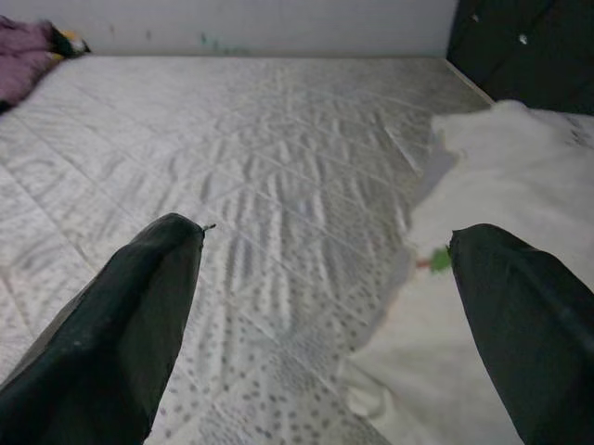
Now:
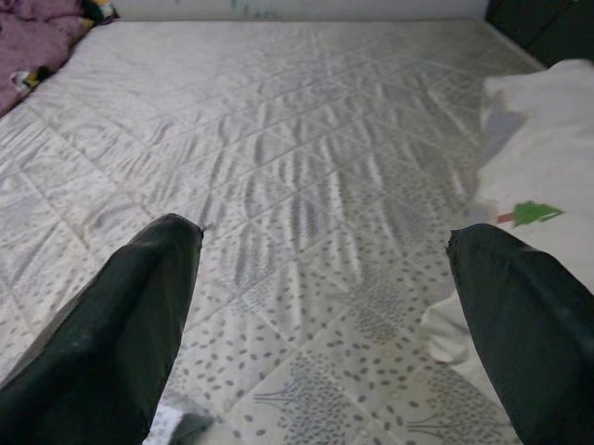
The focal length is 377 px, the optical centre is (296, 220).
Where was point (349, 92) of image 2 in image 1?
[306, 127]
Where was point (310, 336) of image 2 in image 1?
[226, 388]
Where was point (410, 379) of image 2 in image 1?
[324, 435]
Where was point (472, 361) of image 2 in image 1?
[388, 414]
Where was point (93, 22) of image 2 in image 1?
[61, 56]
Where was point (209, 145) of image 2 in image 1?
[157, 181]
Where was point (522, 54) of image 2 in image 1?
[478, 91]
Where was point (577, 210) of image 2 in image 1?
hidden
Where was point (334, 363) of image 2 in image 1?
[246, 418]
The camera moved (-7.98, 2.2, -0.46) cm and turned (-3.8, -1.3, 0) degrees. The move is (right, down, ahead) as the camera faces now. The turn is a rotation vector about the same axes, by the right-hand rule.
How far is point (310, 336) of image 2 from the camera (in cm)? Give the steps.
Same point in image 1: (226, 388)
Lens distortion: small
With the camera's turn undone = (226, 388) rotated by (3.8, 1.3, 0) degrees = (237, 358)
Shift in x = 237 − 310 = -73 px
Pixels from centre = 237 − 296 = -59 px
Depth = (focal length × move right − pixels from centre × move ahead) ÷ shift = (377 × (-7.98) − (-59) × (-0.46)) ÷ (-73) = (-3008.46 − 27.14) ÷ (-73) = -3035.6 ÷ (-73) = 41.6 cm
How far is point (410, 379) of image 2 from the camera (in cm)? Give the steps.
Same point in image 1: (324, 435)
Lens distortion: small
With the camera's turn undone = (324, 435) rotated by (3.8, 1.3, 0) degrees = (332, 403)
Shift in x = 332 − 410 = -78 px
Pixels from centre = 332 − 296 = 36 px
Depth = (focal length × move right − pixels from centre × move ahead) ÷ shift = (377 × (-7.98) − 36 × (-0.46)) ÷ (-78) = (-3008.46 − (-16.56)) ÷ (-78) = -2991.9 ÷ (-78) = 38.4 cm
